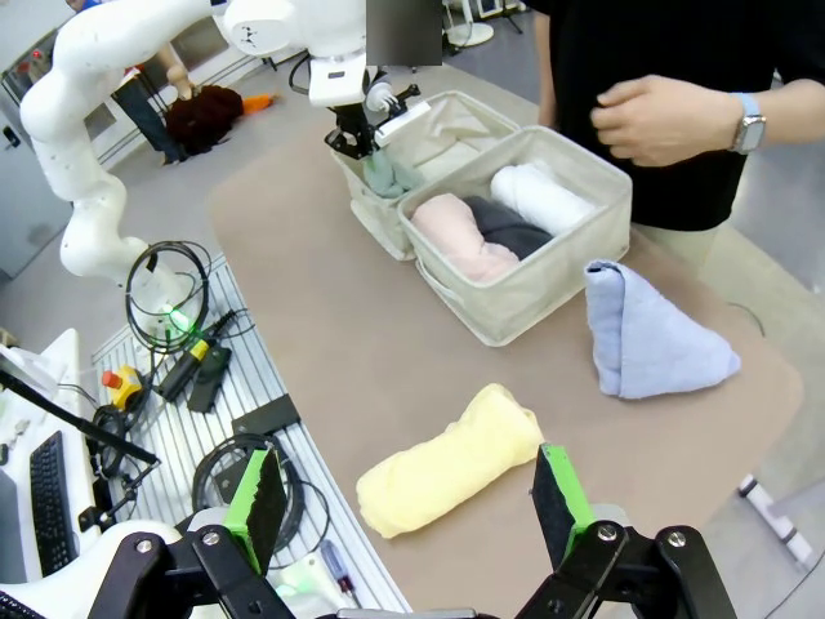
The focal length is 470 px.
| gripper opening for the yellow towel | 7.9 centimeters |
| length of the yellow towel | 22.9 centimeters |
